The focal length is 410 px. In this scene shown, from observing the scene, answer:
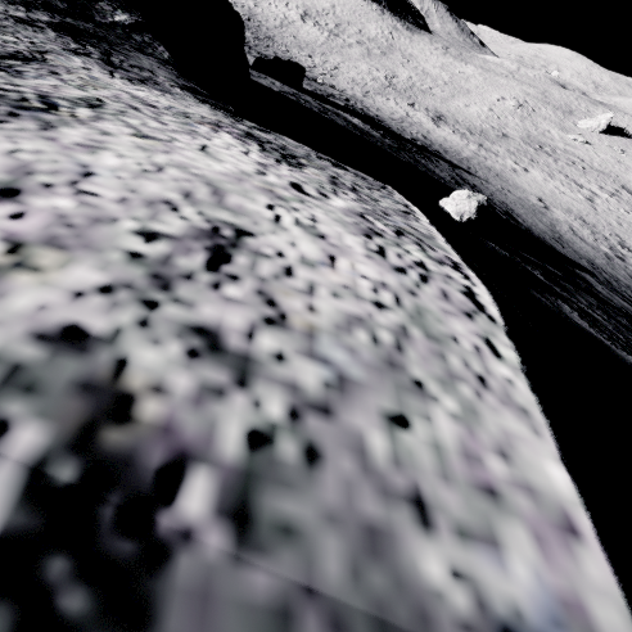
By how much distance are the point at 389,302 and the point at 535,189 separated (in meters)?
31.6

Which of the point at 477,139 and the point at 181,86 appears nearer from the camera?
the point at 181,86

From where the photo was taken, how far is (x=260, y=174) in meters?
0.84

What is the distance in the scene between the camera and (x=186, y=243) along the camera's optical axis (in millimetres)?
492

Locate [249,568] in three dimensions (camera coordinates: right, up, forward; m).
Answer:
(-0.04, -0.15, 0.26)

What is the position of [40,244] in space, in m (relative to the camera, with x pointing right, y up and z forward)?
(-0.28, 0.07, 0.38)

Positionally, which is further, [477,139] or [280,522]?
[477,139]

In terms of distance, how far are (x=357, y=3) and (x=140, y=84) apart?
80.3 meters

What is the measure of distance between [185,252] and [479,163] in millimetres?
30576

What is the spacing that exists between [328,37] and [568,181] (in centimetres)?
3648

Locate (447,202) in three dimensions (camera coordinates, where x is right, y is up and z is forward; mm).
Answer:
(2147, 1889, 6822)

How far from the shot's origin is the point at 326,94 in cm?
2286

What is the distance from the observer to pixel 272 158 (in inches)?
40.0

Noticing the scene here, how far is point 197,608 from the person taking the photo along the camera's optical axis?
9.2 inches

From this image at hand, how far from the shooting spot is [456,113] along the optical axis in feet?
139

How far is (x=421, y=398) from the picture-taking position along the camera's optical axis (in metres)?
0.46

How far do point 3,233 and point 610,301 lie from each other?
12.5 metres

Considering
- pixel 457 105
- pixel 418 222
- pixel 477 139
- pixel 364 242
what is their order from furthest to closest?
pixel 457 105 > pixel 477 139 > pixel 418 222 > pixel 364 242

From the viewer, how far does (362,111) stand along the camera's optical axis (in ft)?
78.9

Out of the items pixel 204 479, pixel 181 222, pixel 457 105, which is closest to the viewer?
pixel 204 479

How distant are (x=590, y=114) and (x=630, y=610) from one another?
6849cm

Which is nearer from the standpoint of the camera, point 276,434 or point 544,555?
point 276,434

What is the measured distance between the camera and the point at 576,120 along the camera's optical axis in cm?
5039
